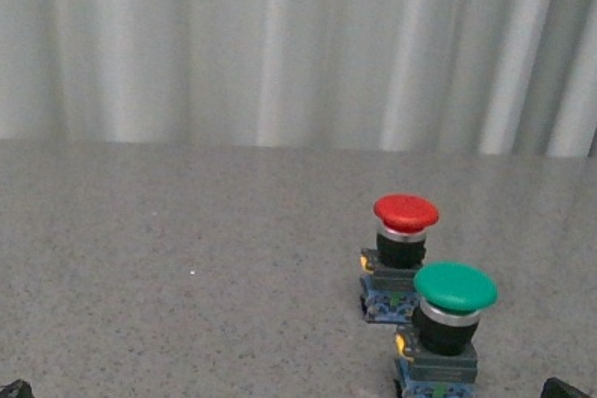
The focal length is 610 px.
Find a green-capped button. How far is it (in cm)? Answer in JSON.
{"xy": [457, 288], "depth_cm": 26.9}
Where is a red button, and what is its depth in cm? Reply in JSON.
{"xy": [402, 212], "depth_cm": 35.2}
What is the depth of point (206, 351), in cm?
34.7
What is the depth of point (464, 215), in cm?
52.1
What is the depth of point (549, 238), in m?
0.487
